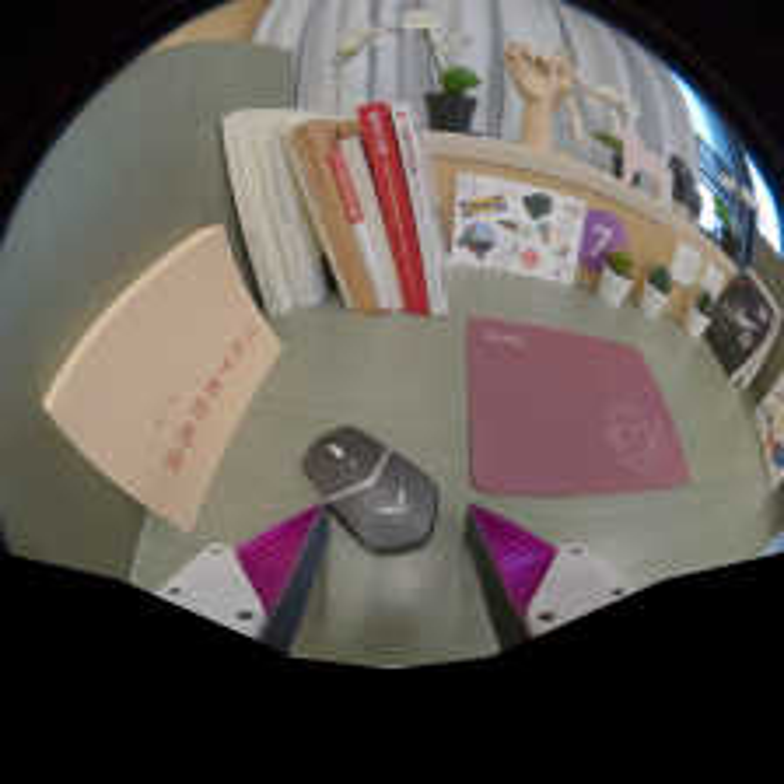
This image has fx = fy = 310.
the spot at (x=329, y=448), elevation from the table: 2.5 centimeters.
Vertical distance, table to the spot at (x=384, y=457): 2.9 centimeters.
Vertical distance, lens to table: 20.8 centimeters.
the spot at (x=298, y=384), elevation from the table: 0.0 centimeters.
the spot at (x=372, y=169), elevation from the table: 17.0 centimeters.
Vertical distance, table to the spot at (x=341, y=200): 13.9 centimeters.
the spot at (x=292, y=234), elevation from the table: 10.2 centimeters.
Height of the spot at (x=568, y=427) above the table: 0.0 centimeters.
